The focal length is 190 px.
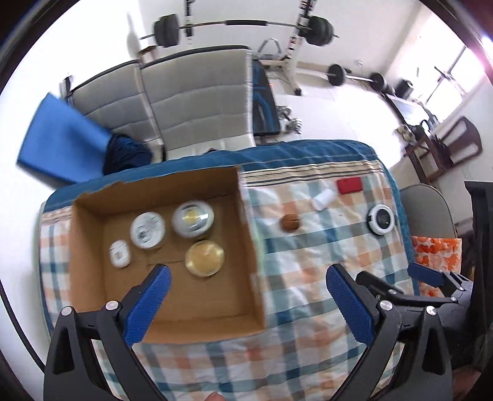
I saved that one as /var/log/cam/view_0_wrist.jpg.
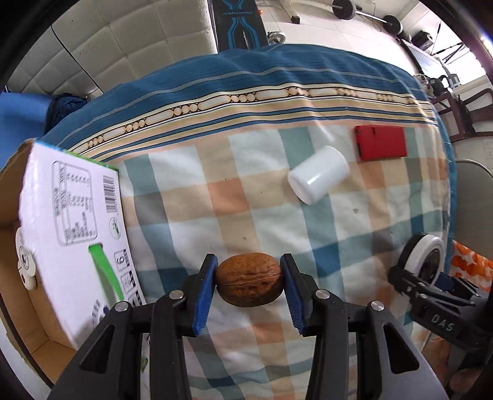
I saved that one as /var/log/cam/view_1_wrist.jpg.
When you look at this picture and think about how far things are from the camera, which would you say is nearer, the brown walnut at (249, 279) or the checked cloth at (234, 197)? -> the brown walnut
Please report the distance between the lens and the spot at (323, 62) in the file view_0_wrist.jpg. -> about 165.4 centimetres
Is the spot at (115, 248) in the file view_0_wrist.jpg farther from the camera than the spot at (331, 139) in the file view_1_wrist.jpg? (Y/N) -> Y
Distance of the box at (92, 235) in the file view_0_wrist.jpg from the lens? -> about 30.1 centimetres
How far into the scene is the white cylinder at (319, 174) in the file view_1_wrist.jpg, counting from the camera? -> about 13.3 centimetres
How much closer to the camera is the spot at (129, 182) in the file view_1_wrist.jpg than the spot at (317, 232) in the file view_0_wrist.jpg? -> 22.3 centimetres
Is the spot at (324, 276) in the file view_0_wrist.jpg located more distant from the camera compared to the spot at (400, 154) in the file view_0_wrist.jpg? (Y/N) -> N
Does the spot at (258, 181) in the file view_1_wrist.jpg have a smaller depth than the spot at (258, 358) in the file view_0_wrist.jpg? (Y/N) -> Y
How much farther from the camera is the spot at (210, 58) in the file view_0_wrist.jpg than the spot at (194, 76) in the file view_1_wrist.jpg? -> 32.4 centimetres
